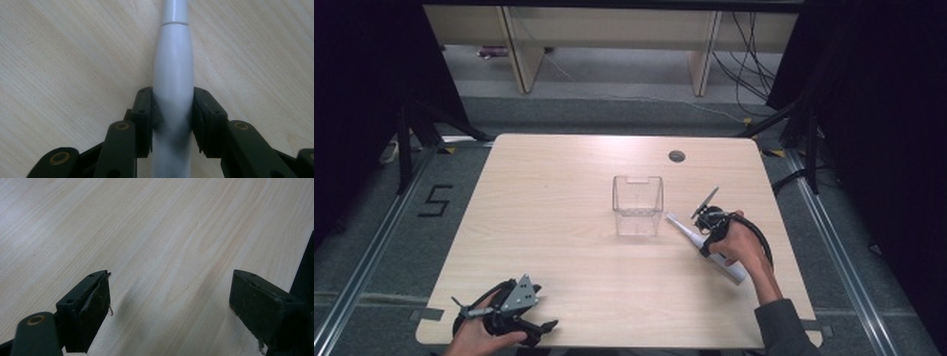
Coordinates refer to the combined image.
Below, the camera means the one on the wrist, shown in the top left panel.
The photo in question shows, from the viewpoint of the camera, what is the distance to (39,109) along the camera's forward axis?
0.114 meters

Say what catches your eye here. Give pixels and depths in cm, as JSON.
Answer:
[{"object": "white handle", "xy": [174, 55], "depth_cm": 8.0}]

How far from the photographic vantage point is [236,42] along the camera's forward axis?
110 millimetres

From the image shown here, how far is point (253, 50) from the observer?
4.36 inches

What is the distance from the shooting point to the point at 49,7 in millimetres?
104

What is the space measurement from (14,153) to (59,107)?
0.164 ft

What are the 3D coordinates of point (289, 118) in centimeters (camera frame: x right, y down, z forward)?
(9.9, 2.2, 11.9)

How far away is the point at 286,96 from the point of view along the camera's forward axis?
0.116 metres

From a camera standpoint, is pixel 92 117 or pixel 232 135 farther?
pixel 92 117

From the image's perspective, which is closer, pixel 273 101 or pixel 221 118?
pixel 221 118

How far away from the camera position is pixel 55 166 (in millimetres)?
53

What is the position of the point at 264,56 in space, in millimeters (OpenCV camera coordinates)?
(75, -22, 112)

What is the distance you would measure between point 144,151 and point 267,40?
10.9cm

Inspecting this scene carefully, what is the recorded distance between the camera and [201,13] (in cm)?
10.6

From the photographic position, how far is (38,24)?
0.105m

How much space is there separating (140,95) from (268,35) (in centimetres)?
9.7
